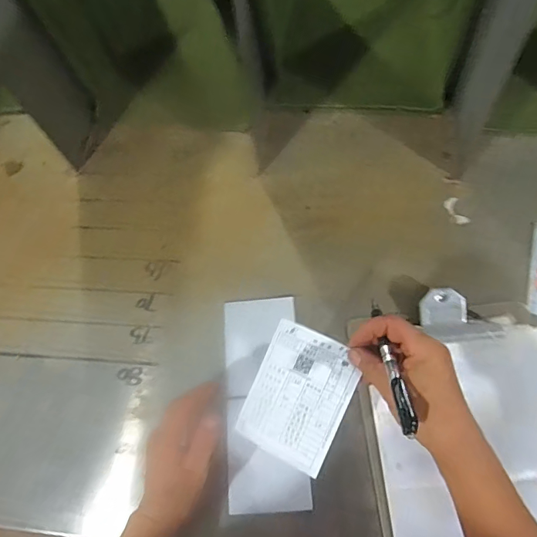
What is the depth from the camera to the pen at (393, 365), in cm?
37.6
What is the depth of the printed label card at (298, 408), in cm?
42.2
